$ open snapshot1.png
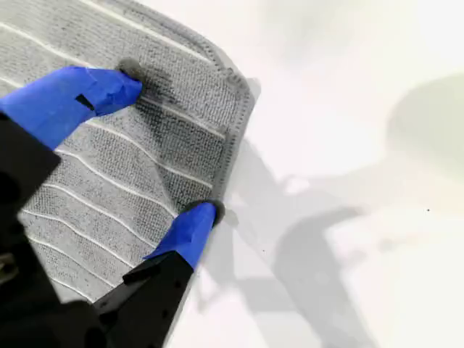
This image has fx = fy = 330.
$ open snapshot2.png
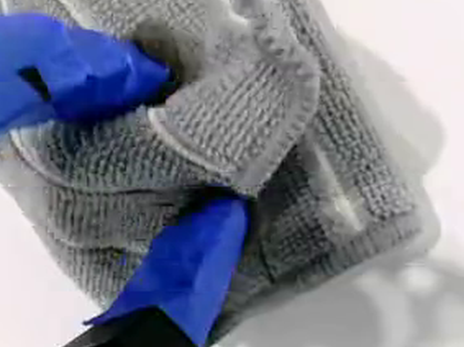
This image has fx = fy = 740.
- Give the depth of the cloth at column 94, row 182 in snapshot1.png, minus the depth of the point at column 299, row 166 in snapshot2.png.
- 4.7 cm
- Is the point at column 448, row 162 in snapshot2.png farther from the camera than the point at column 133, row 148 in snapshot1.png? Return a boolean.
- false
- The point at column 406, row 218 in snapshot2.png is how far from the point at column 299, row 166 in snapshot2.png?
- 2.5 cm
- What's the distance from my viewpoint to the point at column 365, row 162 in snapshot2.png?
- 15.4 cm
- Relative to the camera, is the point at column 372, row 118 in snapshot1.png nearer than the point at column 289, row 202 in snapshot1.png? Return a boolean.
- true
